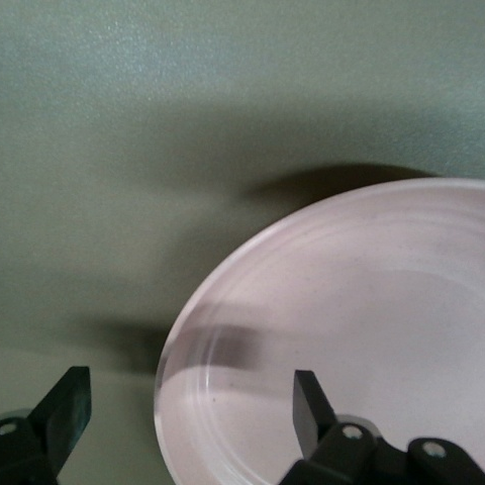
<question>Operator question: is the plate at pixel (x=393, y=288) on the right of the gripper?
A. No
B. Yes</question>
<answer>B. Yes</answer>
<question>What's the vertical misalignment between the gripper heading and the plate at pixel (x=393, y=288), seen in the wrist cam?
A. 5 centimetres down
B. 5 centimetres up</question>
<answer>B. 5 centimetres up</answer>
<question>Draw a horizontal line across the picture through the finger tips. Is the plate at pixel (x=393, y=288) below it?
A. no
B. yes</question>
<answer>A. no</answer>
